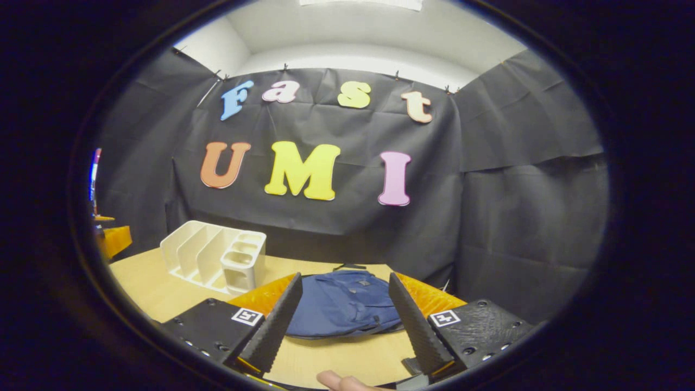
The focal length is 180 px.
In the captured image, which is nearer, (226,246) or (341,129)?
(226,246)

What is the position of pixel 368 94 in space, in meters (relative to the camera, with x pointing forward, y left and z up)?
(0.852, -0.153, 0.801)

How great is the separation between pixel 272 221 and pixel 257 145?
469 mm

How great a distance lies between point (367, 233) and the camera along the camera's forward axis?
2.870 ft

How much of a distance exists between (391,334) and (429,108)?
1.261m

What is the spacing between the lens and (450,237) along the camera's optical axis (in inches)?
33.21

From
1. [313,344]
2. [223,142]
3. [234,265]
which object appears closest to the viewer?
[313,344]

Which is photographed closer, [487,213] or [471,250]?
[487,213]

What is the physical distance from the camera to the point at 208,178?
76.2cm

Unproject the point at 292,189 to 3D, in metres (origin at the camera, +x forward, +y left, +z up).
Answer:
(0.843, 0.247, 0.124)

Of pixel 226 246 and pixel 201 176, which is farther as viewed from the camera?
pixel 201 176

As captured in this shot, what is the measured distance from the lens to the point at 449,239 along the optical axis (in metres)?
0.845

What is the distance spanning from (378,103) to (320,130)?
0.407m

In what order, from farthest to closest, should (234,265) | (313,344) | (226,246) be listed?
1. (226,246)
2. (234,265)
3. (313,344)

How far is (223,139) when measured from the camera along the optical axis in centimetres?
78.4

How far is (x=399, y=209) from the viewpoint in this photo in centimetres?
86.0

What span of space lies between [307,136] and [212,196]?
0.627m

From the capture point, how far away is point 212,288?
15.17 inches

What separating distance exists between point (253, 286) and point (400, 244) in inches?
28.84

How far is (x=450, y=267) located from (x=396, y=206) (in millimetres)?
538

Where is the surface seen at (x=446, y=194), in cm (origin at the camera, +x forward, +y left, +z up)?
(84.3, -55.3, 11.0)

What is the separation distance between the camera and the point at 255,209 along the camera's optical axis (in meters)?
0.826

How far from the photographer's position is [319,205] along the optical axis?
0.851 metres
